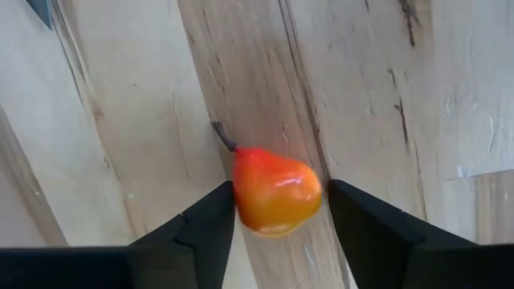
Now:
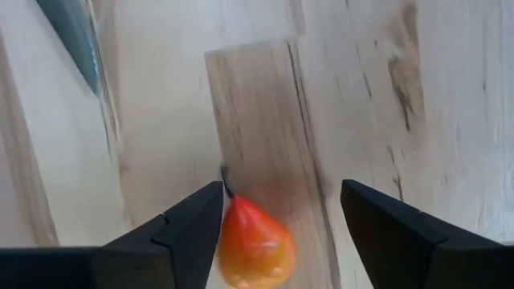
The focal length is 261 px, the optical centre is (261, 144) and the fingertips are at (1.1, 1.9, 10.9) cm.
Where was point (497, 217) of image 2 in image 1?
[513, 140]
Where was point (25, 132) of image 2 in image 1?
out of view
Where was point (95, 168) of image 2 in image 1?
[68, 116]
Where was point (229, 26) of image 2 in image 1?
out of view
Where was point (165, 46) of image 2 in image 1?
out of view
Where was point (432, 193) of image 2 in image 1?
[438, 117]
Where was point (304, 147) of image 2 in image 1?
[292, 73]
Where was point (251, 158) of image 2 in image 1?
[234, 93]
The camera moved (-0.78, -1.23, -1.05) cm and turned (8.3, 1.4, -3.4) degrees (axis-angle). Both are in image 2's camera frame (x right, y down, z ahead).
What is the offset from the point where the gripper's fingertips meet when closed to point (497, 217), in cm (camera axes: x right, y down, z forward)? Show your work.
In image 1: (513, 140)
Lens distortion: small
Without the rotation = (513, 140) rotated by (-8.3, -1.4, 3.4) degrees = (503, 192)
Parallax in y = 192 - 217 = -25 px
Pixels from centre = 192 - 144 = 48 px
Depth = (focal length * move down - pixels from centre * move ahead) / parallax = (261 * (-1.23) - 48 * (-1.05)) / (-25) = (-321.03 - (-50.4)) / (-25) = -270.63 / (-25) = 10.8 cm
Right of the camera: about 9.9 cm
Down from the camera: about 3.1 cm
From the fingertips = (right, down, depth) - fingertips = (9.9, 3.1, 10.8) - (1.1, 1.9, 10.9) = (8.8, 1.2, -0.1) cm
If I closed now, would that point be between the fingertips? no
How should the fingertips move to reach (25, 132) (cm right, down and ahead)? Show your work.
In image 1: out of view, so can't triangulate
Depth: about 11.9 cm
Right of the camera = (x - centre x) * depth / focal length = (25 - 261) * 11.9 / 261 = -10.8 cm
Down from the camera = (y - centre y) * depth / focal length = (132 - 144) * 11.9 / 261 = -0.5 cm
From the fingertips = (right, down, depth) - fingertips = (-10.8, -0.5, 11.9) - (1.1, 1.9, 10.9) = (-11.9, -2.4, 1.0) cm
If I closed now, would that point be between the fingertips? no
